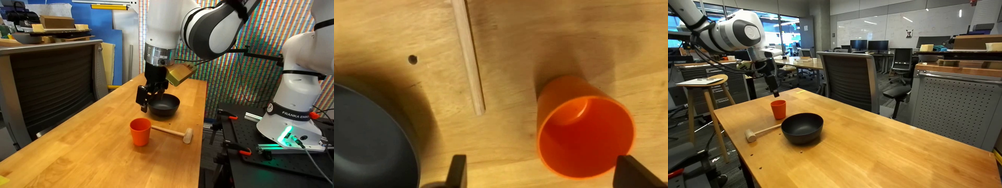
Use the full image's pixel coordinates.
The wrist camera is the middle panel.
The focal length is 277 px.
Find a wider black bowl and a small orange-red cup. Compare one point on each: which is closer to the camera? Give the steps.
Wider black bowl: at (357, 126), depth ≈ 31.8 cm
Small orange-red cup: at (588, 138), depth ≈ 26.8 cm
Comparison: 26.8 < 31.8
Closer to the camera: small orange-red cup
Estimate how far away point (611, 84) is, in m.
0.287
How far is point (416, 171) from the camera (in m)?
0.288
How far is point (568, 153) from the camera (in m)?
0.258
